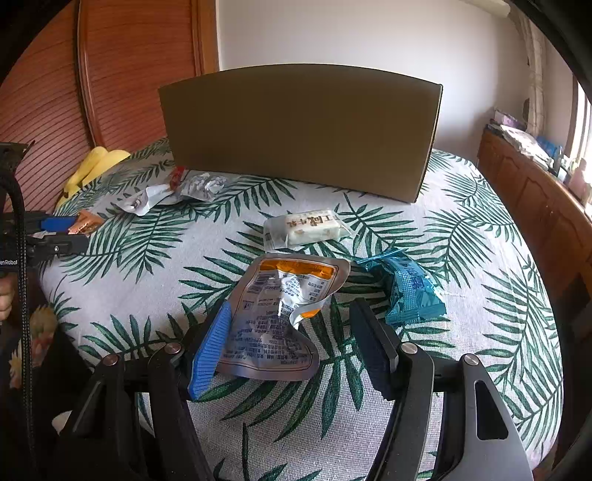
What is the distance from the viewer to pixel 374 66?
4.438ft

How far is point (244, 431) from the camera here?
76mm

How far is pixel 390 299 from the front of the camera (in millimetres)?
121

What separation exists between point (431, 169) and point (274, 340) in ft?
1.056

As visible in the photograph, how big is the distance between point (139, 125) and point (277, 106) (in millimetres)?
968

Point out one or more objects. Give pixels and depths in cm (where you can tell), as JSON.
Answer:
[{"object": "white nougat bar", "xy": [309, 227], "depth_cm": 15.9}, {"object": "orange band", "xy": [297, 268]}, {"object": "box", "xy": [299, 129], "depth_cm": 19.3}, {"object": "blue packet", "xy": [409, 288], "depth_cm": 11.1}, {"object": "wooden cabinet", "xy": [536, 207]}]

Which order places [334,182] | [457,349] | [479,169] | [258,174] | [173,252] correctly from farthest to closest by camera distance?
1. [479,169]
2. [258,174]
3. [334,182]
4. [173,252]
5. [457,349]

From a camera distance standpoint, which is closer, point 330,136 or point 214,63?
point 330,136

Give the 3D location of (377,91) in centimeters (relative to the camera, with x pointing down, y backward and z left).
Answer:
(-12.5, -14.4, -7.1)

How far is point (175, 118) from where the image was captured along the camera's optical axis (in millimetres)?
221

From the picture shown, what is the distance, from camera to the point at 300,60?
1505 mm

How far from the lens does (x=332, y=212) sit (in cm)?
17.1

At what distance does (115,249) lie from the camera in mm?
166

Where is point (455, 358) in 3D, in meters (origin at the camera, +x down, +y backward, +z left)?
(0.065, -0.093, -0.095)

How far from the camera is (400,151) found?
174mm

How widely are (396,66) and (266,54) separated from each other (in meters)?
1.149

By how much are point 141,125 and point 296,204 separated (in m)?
1.016

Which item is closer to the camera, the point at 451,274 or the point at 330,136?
the point at 451,274
